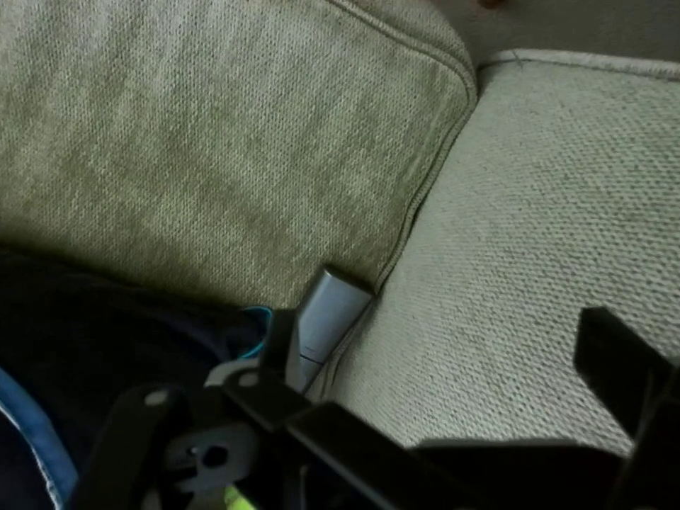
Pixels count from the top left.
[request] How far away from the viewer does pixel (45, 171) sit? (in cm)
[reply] Depth: 41.8 cm.
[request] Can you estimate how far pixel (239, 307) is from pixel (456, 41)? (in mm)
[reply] About 272 mm apart.
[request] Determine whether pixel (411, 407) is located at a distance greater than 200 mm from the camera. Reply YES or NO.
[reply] YES
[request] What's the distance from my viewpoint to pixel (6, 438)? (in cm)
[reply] 29.2 cm.
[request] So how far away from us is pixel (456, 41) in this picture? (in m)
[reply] Roughly 0.393 m.
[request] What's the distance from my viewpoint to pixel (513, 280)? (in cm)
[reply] Roughly 25.9 cm from the viewpoint.
